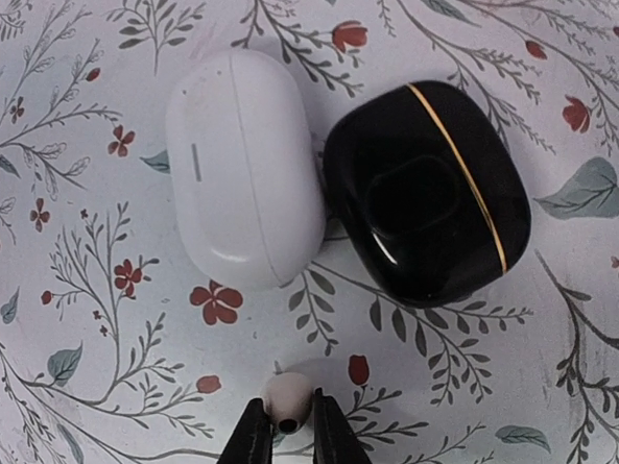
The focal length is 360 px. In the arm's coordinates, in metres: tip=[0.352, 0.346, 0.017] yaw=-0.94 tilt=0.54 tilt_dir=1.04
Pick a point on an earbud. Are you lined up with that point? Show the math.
Earbud: pixel (288, 390)
Spot straight below the gripper: (296, 400)
Offset right in the image ≈ -0.001 m
Offset up in the image ≈ 0.007 m
Image right, in the arm's axes = (cos(yaw), sin(yaw)) = (cos(-0.94), sin(-0.94)) = (0.590, -0.808)
Image up, in the arm's axes = (-sin(yaw), cos(yaw)) = (0.808, 0.590)
Move = offset right * image right + offset up * image up = -0.001 * (0.590, -0.808) + 0.007 * (0.808, 0.590) = (0.005, 0.005) m
Target = tip + move = (0.352, 0.346) + (0.005, 0.005) = (0.357, 0.351) m
Length of the move = sqrt(0.005^2 + 0.005^2) = 0.007 m
Lined up (within 0.02 m)? 0.007 < 0.02, so yes
